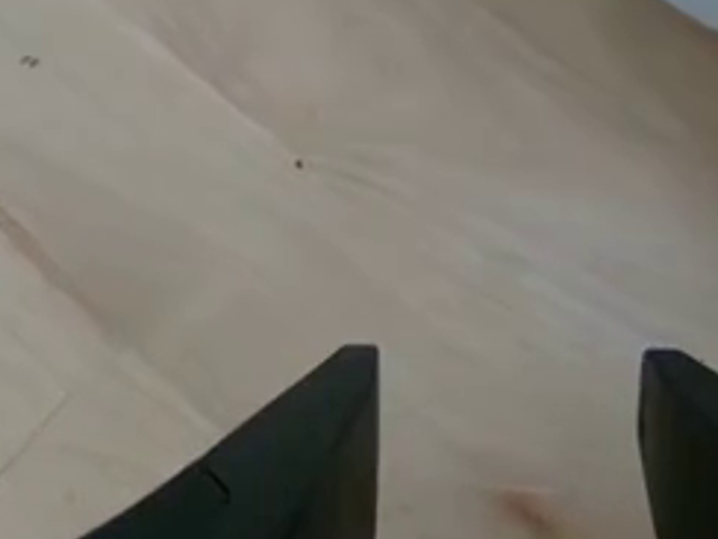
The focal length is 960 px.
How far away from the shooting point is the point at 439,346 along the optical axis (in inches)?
6.69

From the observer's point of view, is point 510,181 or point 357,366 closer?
point 357,366

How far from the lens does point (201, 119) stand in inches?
7.55

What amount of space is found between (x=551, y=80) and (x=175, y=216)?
7.7 cm

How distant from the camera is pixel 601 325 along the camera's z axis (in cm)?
16.4

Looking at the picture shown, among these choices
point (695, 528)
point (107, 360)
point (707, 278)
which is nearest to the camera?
point (695, 528)

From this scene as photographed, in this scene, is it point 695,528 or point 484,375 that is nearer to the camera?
point 695,528

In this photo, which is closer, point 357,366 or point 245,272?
point 357,366

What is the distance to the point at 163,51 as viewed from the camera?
0.20 m

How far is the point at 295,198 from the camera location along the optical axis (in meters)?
0.18

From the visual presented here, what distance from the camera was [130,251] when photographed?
18.8cm

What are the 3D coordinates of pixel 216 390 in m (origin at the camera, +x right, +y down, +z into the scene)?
(-0.025, 0.022, 0.177)

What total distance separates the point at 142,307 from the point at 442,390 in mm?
59

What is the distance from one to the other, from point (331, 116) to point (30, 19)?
0.07 m

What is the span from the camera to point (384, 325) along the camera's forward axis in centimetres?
17.3

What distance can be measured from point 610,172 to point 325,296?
0.187ft

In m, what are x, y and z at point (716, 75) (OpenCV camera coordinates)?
(0.066, -0.036, 0.171)

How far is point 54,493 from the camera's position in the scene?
179mm

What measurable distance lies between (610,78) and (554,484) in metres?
0.07

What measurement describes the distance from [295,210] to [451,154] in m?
0.03

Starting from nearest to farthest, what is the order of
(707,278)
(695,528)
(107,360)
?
(695,528) → (707,278) → (107,360)

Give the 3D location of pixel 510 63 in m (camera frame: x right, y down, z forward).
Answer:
(0.029, -0.040, 0.180)

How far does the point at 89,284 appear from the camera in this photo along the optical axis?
0.616 ft
